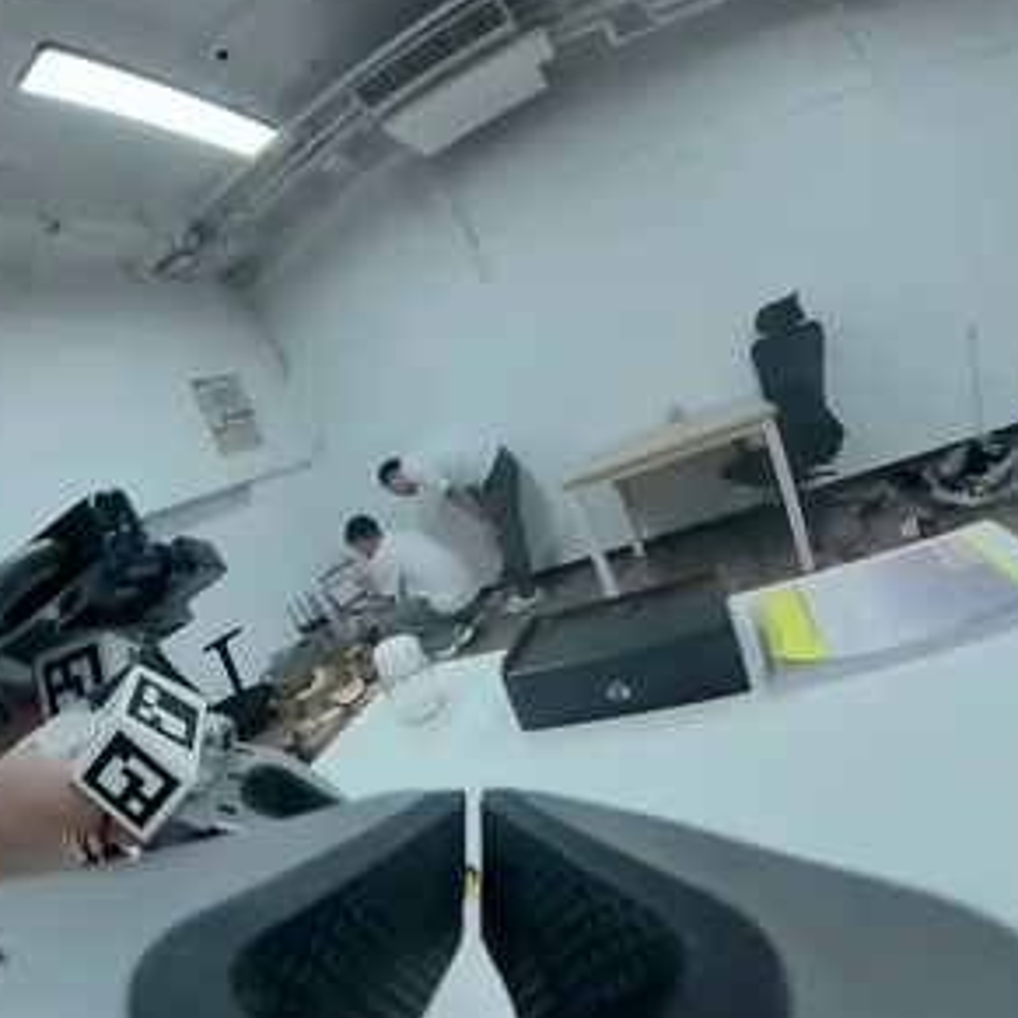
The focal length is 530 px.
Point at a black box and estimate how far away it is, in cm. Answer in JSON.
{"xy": [627, 659], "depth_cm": 49.6}
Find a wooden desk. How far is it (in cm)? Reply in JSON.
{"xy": [673, 446], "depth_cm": 214.8}
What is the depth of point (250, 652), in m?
3.021
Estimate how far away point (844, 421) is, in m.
2.592
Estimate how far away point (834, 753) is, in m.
0.341
